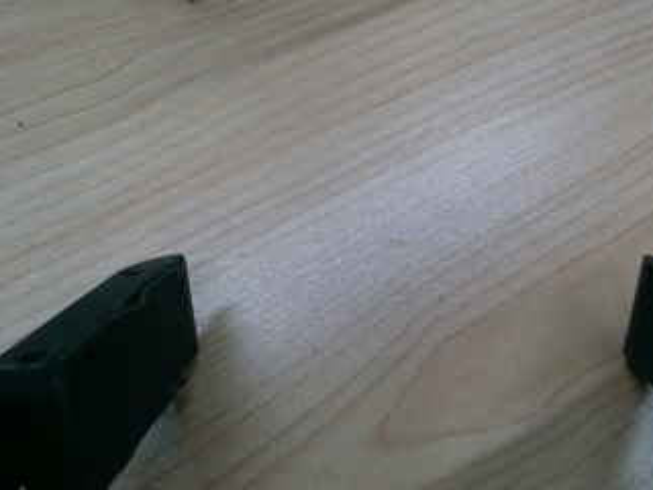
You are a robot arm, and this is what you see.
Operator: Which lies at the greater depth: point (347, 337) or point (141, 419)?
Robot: Point (347, 337) is more distant.
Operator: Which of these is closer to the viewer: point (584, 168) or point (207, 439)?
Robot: That would be point (207, 439).
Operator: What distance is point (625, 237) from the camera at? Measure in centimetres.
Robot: Roughly 10.3cm.
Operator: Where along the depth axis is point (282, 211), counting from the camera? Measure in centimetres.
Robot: That's 11.3cm.
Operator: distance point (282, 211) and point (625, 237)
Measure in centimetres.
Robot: roughly 8.5cm
